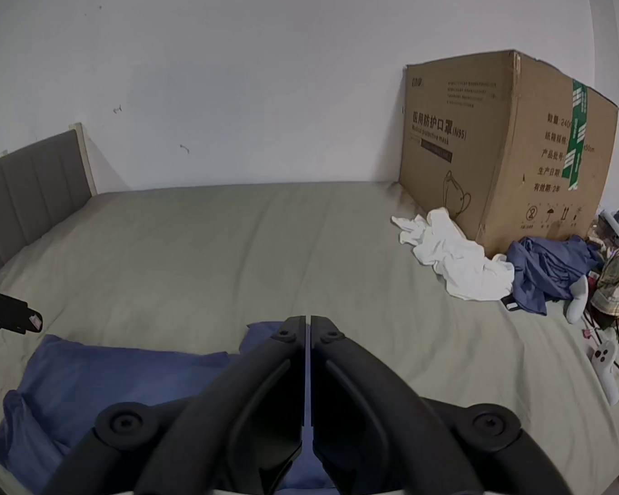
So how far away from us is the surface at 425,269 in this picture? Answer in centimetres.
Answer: 54.4 centimetres
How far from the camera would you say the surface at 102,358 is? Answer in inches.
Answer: 12.8 inches
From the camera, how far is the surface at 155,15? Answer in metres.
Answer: 0.626 metres
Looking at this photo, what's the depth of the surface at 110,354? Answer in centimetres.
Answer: 33.5 centimetres
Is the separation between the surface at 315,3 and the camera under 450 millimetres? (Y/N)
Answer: N
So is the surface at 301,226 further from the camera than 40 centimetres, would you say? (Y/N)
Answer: Y
